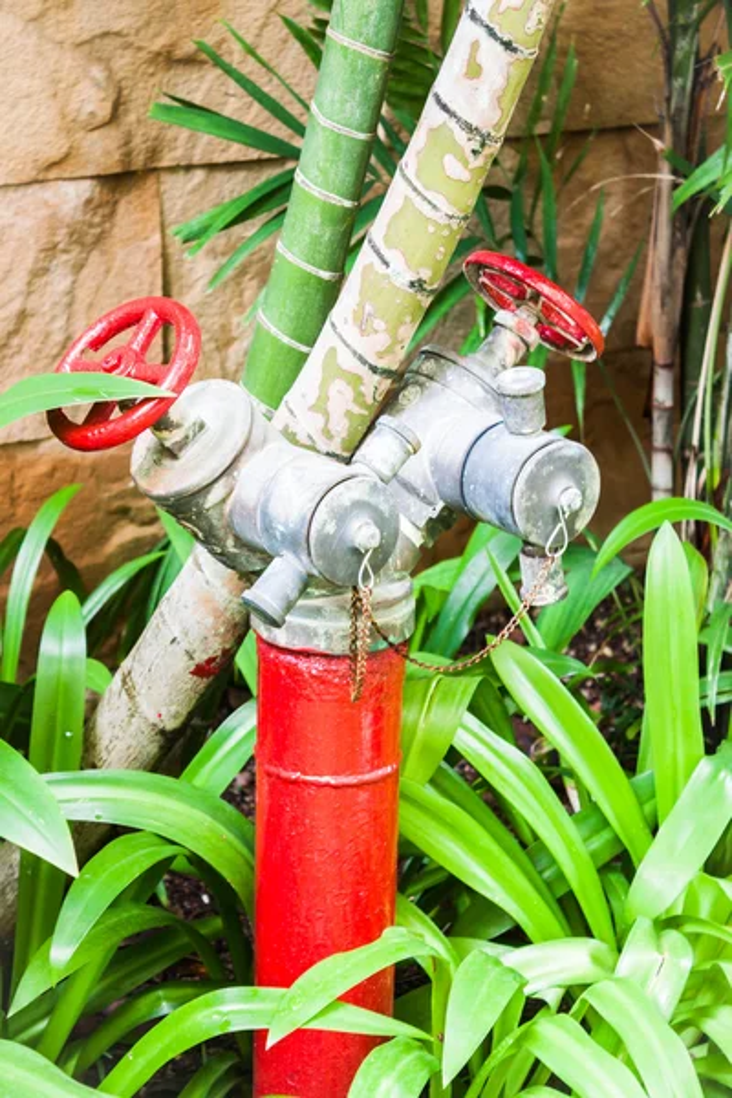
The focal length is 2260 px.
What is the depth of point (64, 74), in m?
2.520
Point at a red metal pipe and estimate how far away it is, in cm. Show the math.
Position in the image: (324, 846)
Opposite edges: (313, 1095), (332, 656)
Apparent size = sqrt((332 - 313)**2 + (1095 - 656)**2) = 439 px
Real size ~ 36.0 cm
Distance from the camera = focal length * real size / apparent size = 2260 * 36.0 / 439 = 185.3 cm
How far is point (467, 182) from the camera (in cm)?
182.7
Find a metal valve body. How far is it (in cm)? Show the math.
Position in the image: (381, 484)
Opposite edges: (161, 505), (582, 447)
Apparent size = sqrt((582 - 161)**2 + (505 - 447)**2) = 425 px
Real size ~ 33.0 cm
Distance from the camera = focal length * real size / apparent size = 2260 * 33.0 / 425 = 175.5 cm
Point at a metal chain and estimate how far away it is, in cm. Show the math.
Position in the image: (401, 650)
Opposite edges: (350, 648), (566, 548)
Apparent size = sqrt((566 - 350)**2 + (648 - 548)**2) = 238 px
Real size ~ 18.6 cm
Distance from the camera = focal length * real size / apparent size = 2260 * 18.6 / 238 = 176.6 cm
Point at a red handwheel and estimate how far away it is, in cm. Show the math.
Position in the image: (129, 365)
Opposite edges: (72, 449), (178, 302)
Apparent size = sqrt((178 - 72)**2 + (449 - 302)**2) = 181 px
Real size ~ 13.7 cm
Distance from the camera = focal length * real size / apparent size = 2260 * 13.7 / 181 = 171.1 cm
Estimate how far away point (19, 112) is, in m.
2.509
